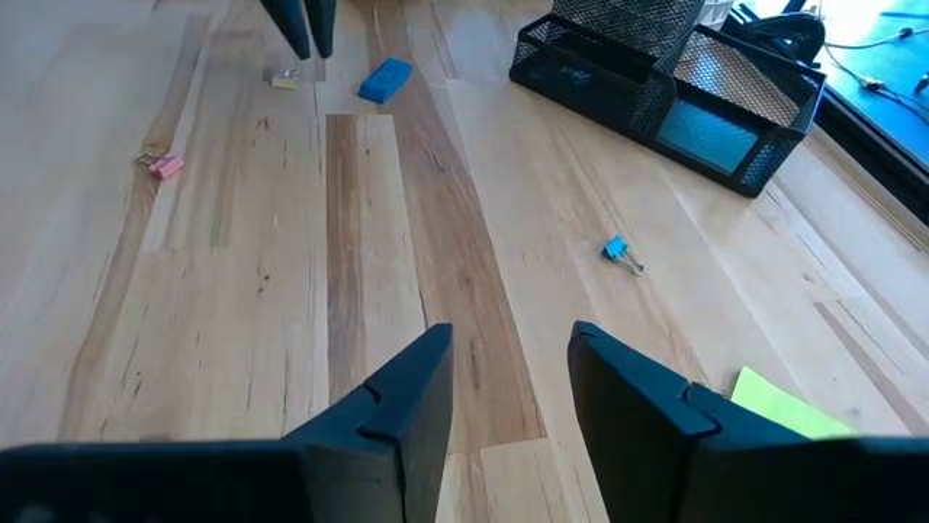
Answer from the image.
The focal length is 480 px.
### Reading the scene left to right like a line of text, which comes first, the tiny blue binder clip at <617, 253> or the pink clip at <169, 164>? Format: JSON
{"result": "the pink clip"}

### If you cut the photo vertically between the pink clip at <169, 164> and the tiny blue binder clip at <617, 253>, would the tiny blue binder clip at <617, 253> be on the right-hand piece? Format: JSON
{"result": "yes"}

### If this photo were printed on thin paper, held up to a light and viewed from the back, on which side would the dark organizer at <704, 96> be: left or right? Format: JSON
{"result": "left"}

